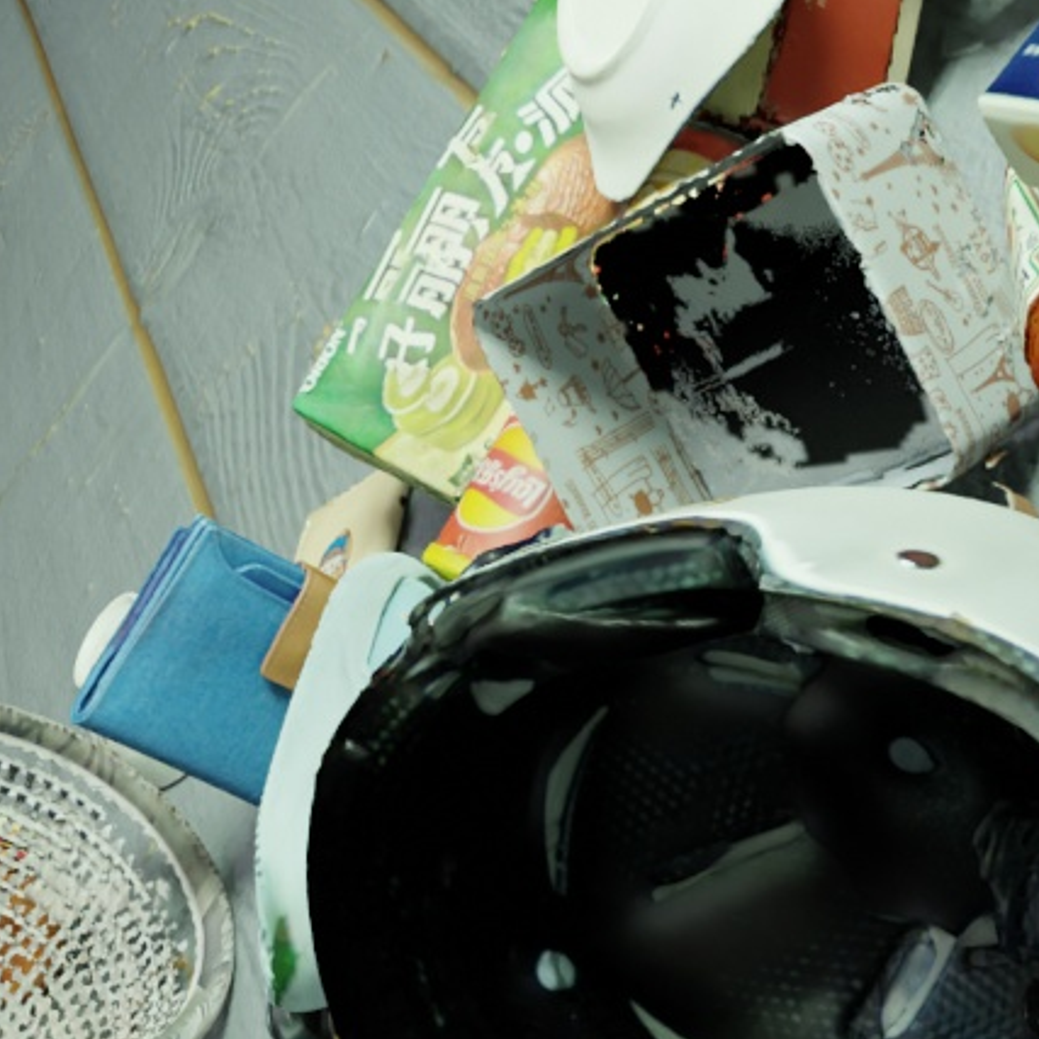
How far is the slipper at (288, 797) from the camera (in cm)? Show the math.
Edges: (401, 552), (276, 1006)
True size across the view ≈ 18.2 cm
Size in pixels = √((401 - 276)² + (1006 - 552)²) = 471 px
Focal length ≈ 2230 px
Depth = focal length · true size / size in pixels = 2230 · 18.2 / 471 = 86.2 cm
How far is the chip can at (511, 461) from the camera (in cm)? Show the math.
Edges: (728, 130), (455, 574)
True size across the view ≈ 21.6 cm
Size in pixels = √((728 - 455)² + (574 - 130)²) = 521 px
Depth = focal length · true size / size in pixels = 2230 · 21.6 / 521 = 92.5 cm
